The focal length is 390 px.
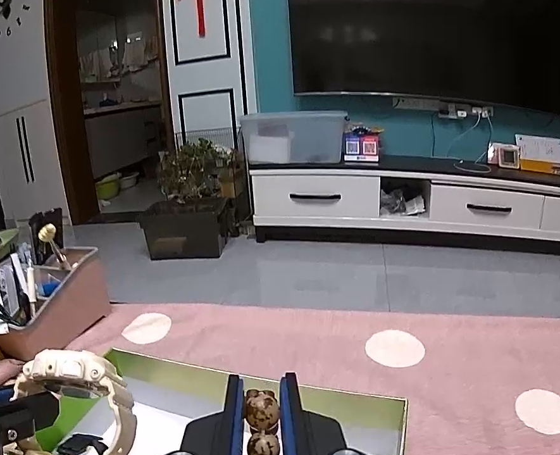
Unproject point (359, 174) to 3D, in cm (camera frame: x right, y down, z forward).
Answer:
(35.8, -24.7, 174.5)

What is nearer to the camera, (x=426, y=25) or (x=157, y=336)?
(x=157, y=336)

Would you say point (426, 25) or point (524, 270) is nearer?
point (524, 270)

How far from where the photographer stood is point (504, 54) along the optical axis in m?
1.636

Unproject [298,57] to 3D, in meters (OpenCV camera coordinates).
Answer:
(0.102, -0.882, 1.878)

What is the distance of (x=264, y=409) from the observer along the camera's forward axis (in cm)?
11.1

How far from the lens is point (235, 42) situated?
75.95 inches

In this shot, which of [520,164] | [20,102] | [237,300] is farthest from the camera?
[20,102]

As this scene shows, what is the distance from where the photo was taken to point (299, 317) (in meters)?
0.509

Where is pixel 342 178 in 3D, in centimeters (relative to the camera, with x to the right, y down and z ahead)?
(28.2, -22.6, 176.4)

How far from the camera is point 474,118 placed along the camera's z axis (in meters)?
1.825

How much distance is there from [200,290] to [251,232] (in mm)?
586

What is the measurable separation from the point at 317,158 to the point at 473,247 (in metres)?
0.888

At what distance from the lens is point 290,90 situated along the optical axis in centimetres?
199.2

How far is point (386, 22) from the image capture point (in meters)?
1.731

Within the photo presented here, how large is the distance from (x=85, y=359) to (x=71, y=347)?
1.255 ft

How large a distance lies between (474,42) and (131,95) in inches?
136.60

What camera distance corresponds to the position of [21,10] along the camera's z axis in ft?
6.690

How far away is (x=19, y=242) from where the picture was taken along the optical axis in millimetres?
547

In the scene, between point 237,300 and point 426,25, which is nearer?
point 237,300

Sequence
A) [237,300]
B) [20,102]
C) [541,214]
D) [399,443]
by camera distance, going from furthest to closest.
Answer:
[20,102], [541,214], [237,300], [399,443]

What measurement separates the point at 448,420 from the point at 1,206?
3.425 m

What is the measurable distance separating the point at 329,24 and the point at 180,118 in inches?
38.24
